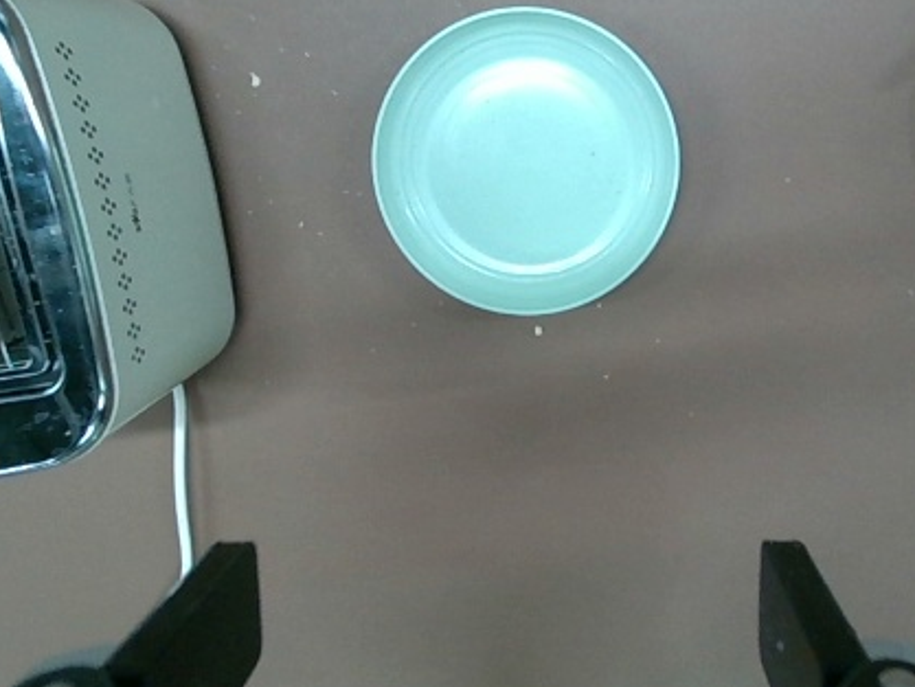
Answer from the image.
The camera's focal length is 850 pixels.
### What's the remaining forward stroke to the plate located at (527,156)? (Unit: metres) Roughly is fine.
0.41 metres

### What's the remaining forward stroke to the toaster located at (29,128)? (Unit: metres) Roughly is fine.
0.23 metres

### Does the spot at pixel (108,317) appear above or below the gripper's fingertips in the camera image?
above

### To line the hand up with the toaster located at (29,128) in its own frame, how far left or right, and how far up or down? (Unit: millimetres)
left by 238 millimetres, then up by 92 millimetres

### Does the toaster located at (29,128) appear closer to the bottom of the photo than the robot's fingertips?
no

